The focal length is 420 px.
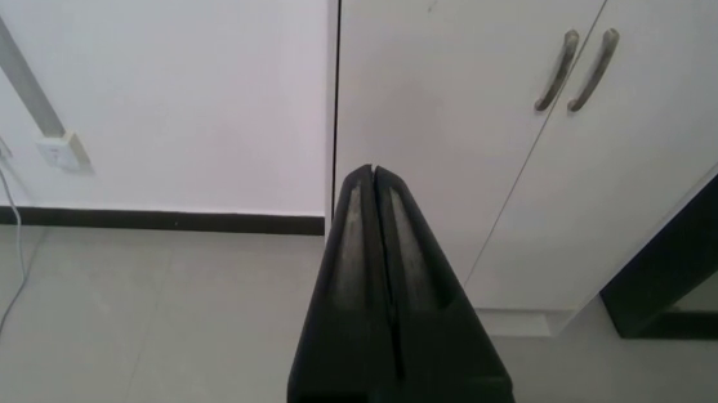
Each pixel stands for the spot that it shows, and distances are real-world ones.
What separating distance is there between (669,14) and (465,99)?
0.713 feet

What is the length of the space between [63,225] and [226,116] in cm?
66.2

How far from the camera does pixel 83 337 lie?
98.5 centimetres

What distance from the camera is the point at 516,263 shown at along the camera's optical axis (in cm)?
81.3

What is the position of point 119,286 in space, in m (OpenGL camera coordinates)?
(-0.624, -0.221, -1.069)

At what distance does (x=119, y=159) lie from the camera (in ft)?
3.246

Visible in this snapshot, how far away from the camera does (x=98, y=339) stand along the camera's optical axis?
986mm

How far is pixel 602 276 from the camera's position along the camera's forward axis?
853 mm

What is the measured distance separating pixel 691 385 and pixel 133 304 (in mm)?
1384

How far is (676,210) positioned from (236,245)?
97.8cm

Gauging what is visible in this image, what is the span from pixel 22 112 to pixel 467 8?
0.961 meters

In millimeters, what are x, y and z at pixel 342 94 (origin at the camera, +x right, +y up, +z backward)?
(-20, 126, -497)

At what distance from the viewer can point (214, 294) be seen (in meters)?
1.081

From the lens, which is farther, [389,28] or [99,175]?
[99,175]

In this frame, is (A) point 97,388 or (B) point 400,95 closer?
(B) point 400,95

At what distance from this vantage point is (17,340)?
0.969m

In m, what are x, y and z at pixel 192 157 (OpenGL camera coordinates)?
(-0.398, 0.105, -0.991)

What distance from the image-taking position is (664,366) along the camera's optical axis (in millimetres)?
1077

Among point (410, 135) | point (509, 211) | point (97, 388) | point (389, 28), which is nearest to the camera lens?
point (389, 28)

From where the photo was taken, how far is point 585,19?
45.1 cm

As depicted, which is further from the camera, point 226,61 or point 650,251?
point 650,251

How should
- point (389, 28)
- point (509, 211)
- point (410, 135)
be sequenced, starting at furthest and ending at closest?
1. point (509, 211)
2. point (410, 135)
3. point (389, 28)

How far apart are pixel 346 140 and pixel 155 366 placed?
767mm
